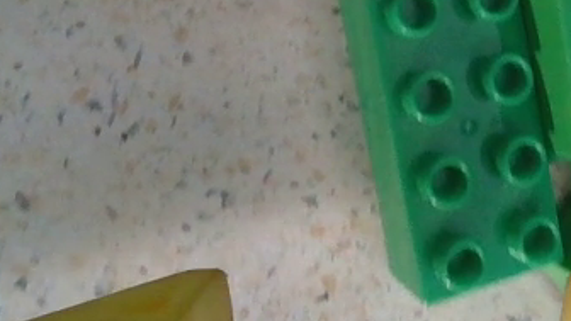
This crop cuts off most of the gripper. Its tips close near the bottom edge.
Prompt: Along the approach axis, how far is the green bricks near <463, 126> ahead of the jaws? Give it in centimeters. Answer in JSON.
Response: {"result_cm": 4.1}

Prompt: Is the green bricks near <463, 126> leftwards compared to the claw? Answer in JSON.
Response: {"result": false}

